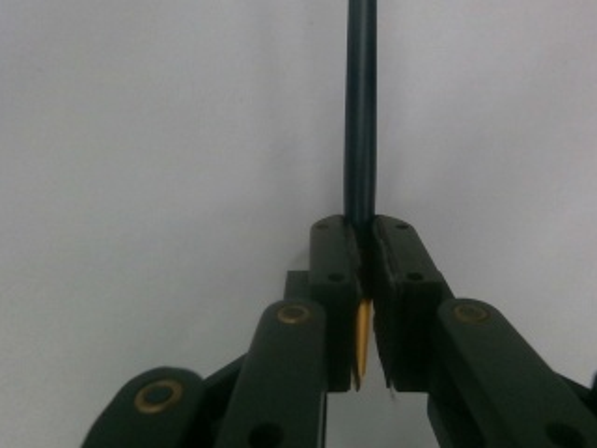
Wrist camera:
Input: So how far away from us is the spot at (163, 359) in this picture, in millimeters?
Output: Roughly 122 millimeters.
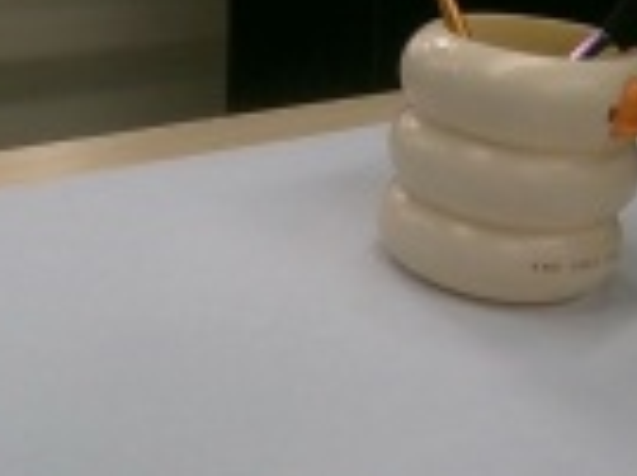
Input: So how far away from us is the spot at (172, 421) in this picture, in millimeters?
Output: Roughly 313 millimeters.
